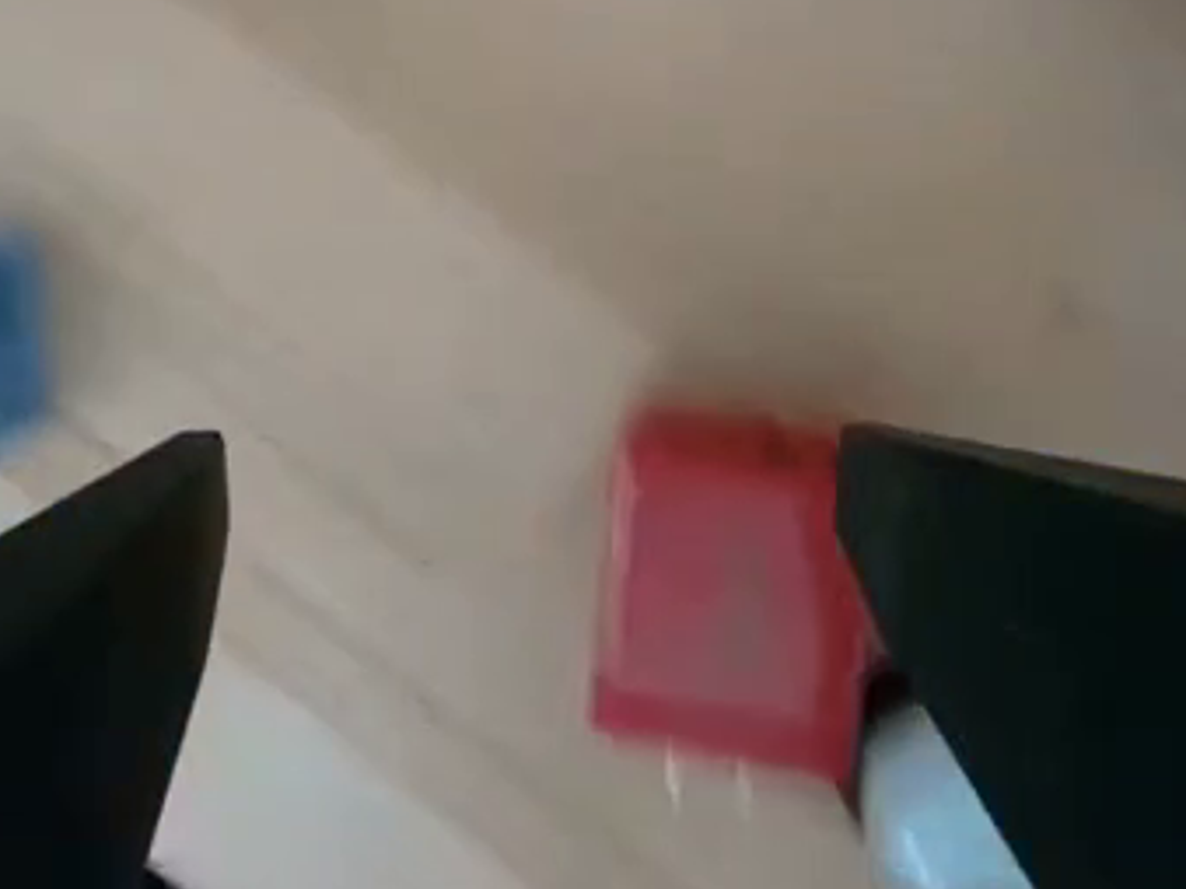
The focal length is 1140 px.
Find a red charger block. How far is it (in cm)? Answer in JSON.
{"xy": [736, 624], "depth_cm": 19.0}
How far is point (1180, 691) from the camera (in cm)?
6.5
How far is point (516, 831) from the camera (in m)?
0.247
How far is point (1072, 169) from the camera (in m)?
0.186
